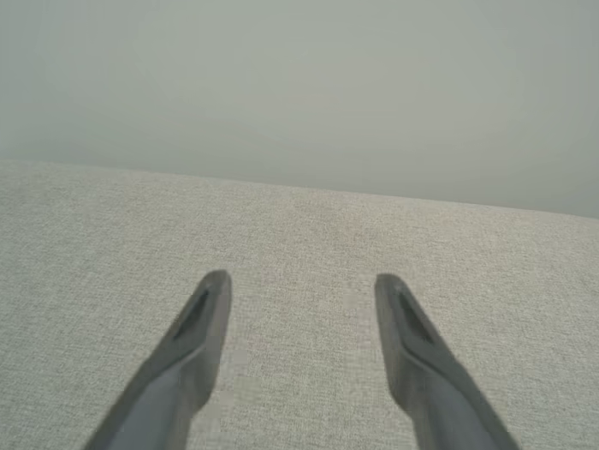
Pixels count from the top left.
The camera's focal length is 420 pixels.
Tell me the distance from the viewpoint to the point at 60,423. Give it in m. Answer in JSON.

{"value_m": 0.218}

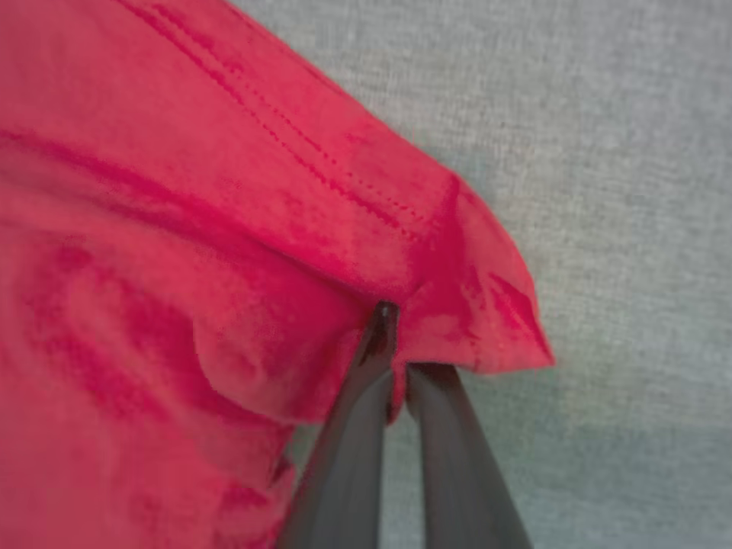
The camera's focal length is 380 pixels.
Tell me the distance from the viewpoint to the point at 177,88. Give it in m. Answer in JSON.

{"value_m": 0.092}

